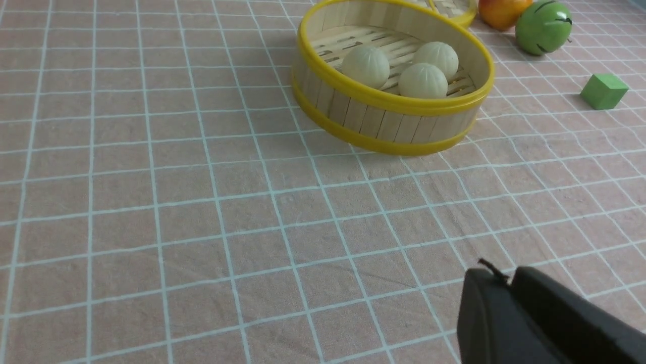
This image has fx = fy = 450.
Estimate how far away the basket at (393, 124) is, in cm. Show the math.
Physical span: about 20.8 cm
Edge pixels: (294, 60), (489, 91)
Apparent span = sqrt((489 - 294)^2 + (91 - 60)^2) = 197 px
Depth = focal length * physical span / apparent span = 450 * 20.8 / 197 = 47.5 cm
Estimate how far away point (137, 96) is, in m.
0.461
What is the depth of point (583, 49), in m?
0.774
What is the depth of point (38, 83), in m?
0.446
